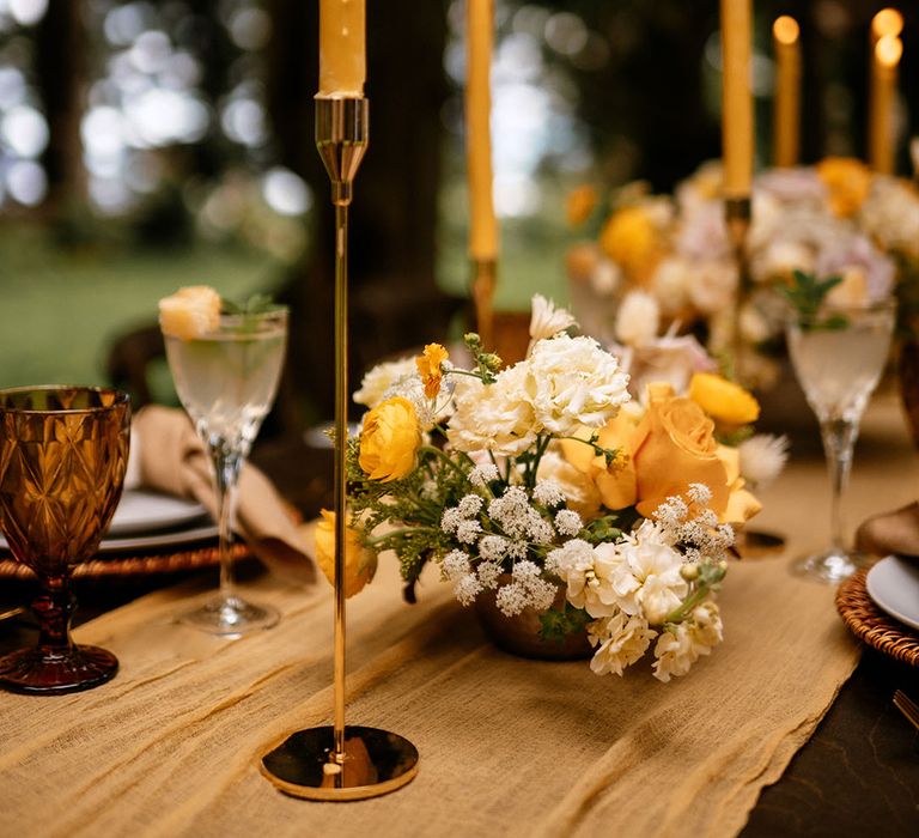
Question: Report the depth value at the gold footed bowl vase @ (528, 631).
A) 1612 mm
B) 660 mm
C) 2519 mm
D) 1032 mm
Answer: D

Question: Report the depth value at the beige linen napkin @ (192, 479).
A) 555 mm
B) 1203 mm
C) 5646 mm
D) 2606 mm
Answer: B

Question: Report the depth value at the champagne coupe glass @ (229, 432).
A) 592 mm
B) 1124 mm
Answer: B

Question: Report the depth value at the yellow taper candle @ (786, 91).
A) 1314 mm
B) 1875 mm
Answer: B

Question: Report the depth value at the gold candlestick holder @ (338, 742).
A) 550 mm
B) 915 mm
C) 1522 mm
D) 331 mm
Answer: B

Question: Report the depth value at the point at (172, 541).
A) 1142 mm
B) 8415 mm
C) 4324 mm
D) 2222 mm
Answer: A

